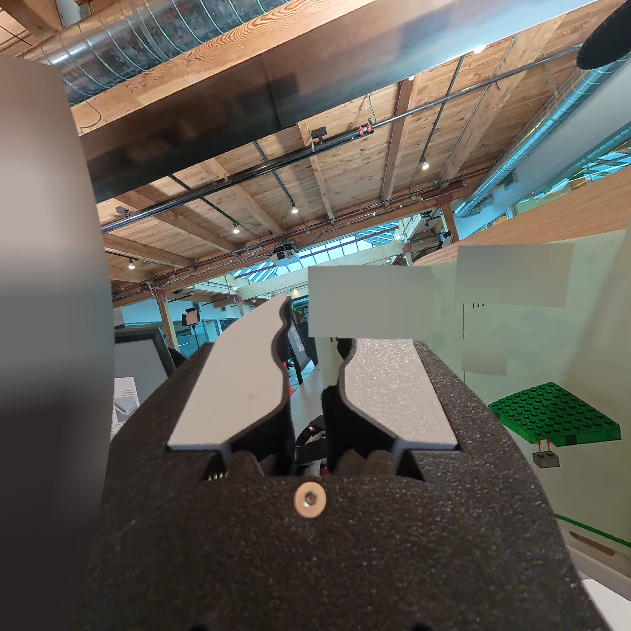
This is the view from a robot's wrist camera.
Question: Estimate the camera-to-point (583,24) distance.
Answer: Estimated at 2.91 m.

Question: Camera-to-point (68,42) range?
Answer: Estimated at 1.35 m.

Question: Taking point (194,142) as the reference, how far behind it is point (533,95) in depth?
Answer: Point (533,95) sits 2.05 m further back.

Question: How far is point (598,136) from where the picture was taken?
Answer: Close to 3.52 m.

